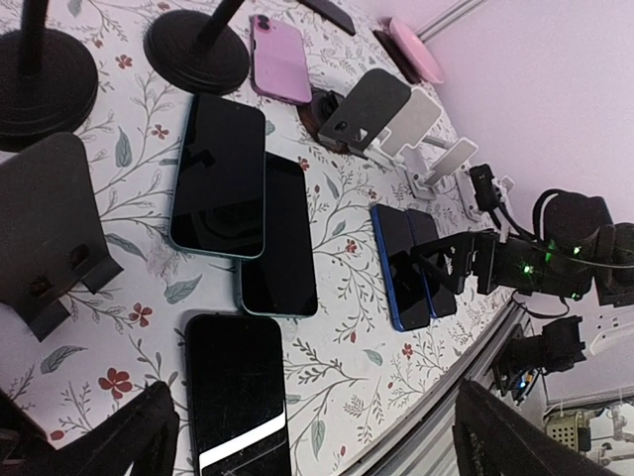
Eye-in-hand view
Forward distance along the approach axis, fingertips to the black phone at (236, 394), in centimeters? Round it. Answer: 7cm or so.
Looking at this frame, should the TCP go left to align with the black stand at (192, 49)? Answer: Yes.
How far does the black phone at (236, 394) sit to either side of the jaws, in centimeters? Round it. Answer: 5cm left to line up with the black phone at (236, 394).
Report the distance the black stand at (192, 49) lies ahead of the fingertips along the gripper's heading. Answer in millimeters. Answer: Approximately 249mm.
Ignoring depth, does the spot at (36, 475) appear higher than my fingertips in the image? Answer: No.
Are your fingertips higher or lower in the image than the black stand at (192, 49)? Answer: The fingertips are lower in the image.
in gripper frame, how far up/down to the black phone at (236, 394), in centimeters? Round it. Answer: The TCP, moving up or down in the tool frame to center on the black phone at (236, 394), needs to go 10cm down.
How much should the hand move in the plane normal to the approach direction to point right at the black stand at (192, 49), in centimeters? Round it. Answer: The sideways and vertical offset from the gripper's axis to the black stand at (192, 49) is 11cm left and 13cm up.
